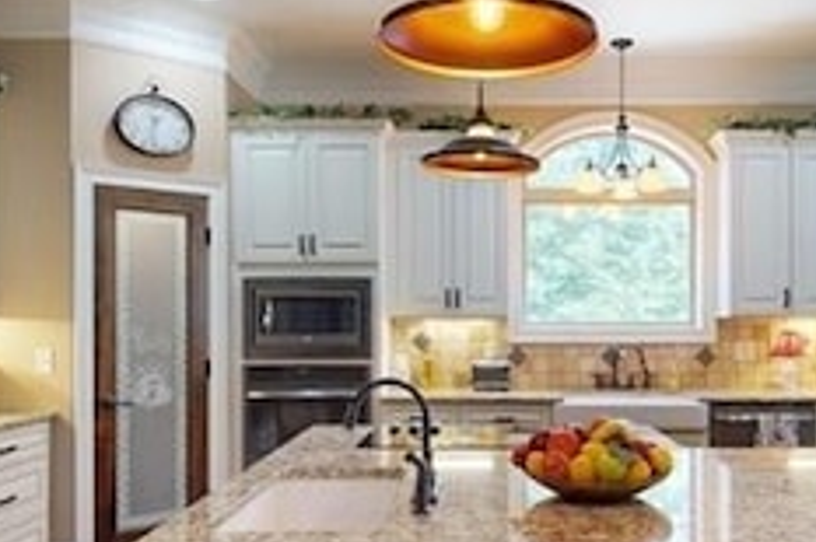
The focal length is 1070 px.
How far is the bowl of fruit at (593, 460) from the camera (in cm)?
236.7
